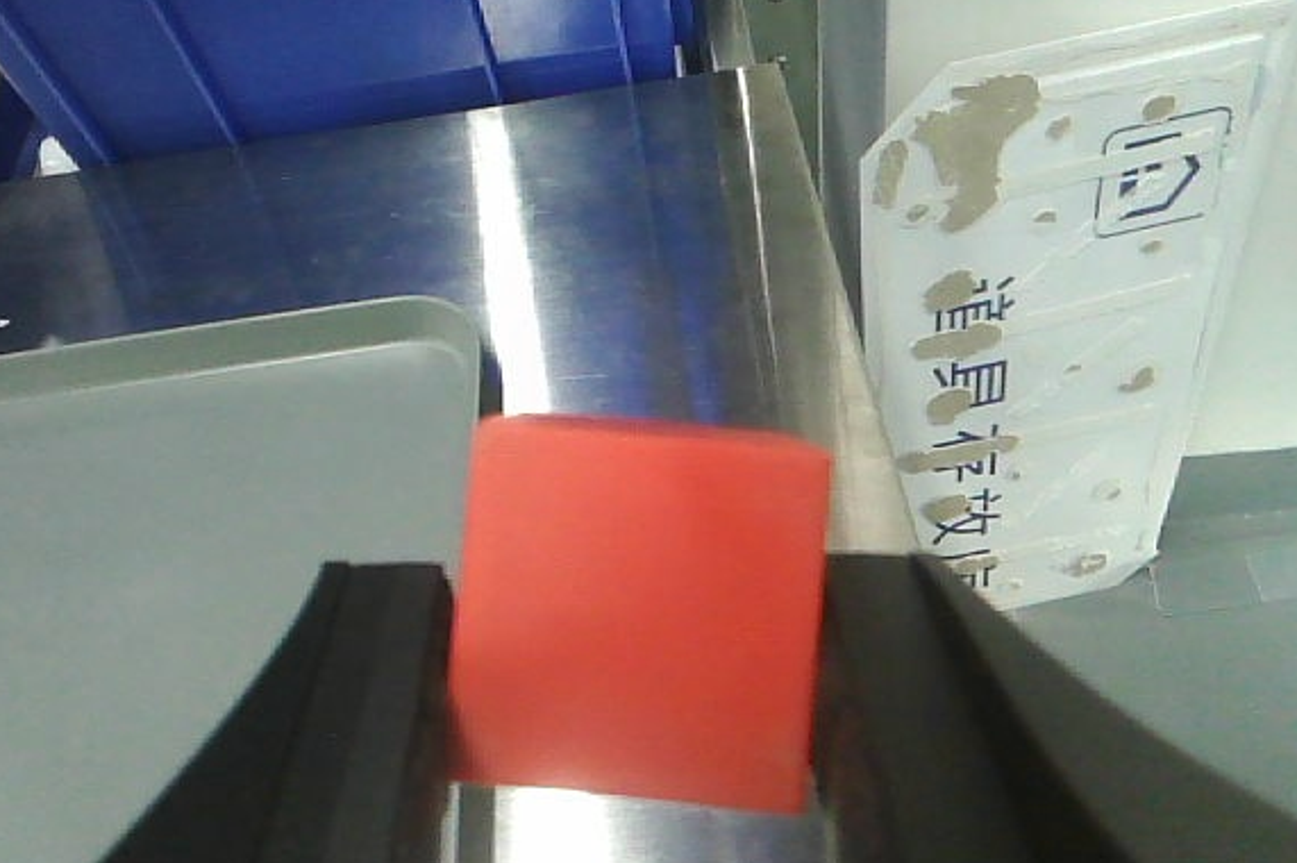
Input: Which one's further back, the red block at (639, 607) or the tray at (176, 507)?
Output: the tray
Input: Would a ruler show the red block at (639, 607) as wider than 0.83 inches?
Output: yes
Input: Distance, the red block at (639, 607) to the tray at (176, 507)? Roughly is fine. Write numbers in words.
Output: thirteen inches
